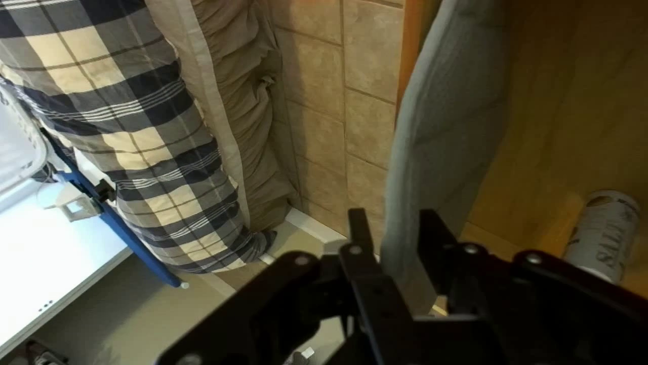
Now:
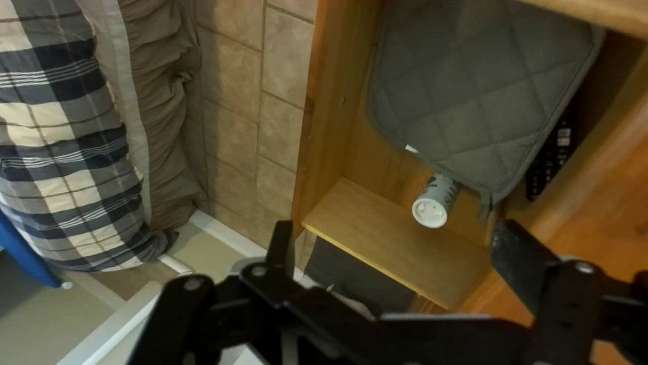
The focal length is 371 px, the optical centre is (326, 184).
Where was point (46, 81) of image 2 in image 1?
[141, 109]
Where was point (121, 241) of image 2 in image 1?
[225, 246]
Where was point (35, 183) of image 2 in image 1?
[146, 201]
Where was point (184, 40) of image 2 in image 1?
[263, 44]
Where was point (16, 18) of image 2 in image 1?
[108, 54]
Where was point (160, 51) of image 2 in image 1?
[241, 60]
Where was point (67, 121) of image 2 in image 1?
[163, 144]
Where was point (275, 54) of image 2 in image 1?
[356, 46]
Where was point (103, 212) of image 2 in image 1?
[206, 221]
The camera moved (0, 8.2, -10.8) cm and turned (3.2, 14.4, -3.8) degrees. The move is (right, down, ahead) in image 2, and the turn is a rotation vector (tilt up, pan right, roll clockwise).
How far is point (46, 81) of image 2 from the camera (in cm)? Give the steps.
Match in image 1: (141, 109)
Lens distortion: small
Corrected for the turn = (141, 109) rotated by (-3.2, -14.4, 3.8) degrees = (14, 101)
Disparity in x = 14 − 46 = -32 px
Pixels from centre = 14 − 326 = -312 px
Depth = (focal length × move right − pixels from centre × move ahead) ÷ disparity = (371 × 0 − (-312) × (-10.8)) ÷ (-32) = (0 − 3369.6) ÷ (-32) = -3369.6 ÷ (-32) = 105.3 cm
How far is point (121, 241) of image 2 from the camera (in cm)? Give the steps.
Match in image 1: (225, 246)
Lens distortion: small
Corrected for the turn = (225, 246) rotated by (-3.2, -14.4, 3.8) degrees = (108, 265)
Disparity in y = 265 − 241 = 24 px
Pixels from centre = 265 − 184 = 81 px
Depth = (focal length × move down − pixels from centre × move ahead) ÷ disparity = (371 × 8.2 − 81 × (-10.8)) ÷ 24 = (3042.2 − (-874.8)) ÷ 24 = 3917 ÷ 24 = 163.2 cm
